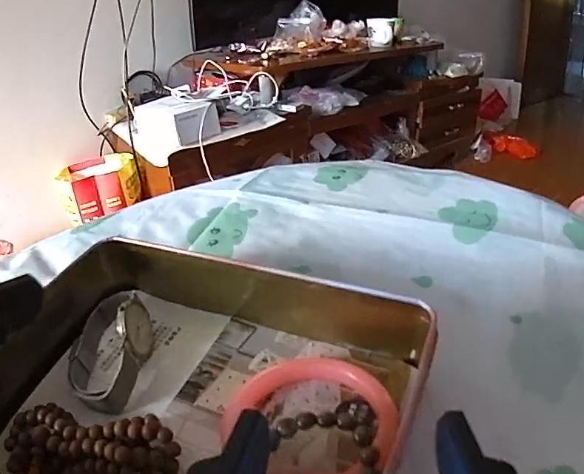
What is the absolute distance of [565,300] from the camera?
23.9 centimetres

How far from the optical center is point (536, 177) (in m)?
1.837

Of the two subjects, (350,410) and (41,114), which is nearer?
(350,410)

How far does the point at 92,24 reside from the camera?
1.201 metres

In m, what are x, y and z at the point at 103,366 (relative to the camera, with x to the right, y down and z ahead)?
(-0.107, 0.068, 0.231)

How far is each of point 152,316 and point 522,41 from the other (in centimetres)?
309.2

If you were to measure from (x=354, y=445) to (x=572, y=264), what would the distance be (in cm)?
19.7

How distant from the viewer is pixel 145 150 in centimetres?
118.7

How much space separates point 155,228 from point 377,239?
0.549 feet

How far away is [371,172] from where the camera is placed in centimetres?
39.0

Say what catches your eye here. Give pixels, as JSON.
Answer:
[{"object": "silver watch", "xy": [117, 354]}, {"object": "pink bangle", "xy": [313, 432]}]

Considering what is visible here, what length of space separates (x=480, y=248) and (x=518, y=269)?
3.1cm

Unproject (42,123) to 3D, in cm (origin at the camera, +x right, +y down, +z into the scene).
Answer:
(-78.1, -37.8, 123.7)

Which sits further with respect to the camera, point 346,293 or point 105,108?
point 105,108

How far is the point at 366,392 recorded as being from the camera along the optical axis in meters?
0.196

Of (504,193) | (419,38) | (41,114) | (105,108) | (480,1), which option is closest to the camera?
(504,193)

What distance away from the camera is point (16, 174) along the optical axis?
4.079 ft

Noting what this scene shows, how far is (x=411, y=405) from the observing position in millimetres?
145
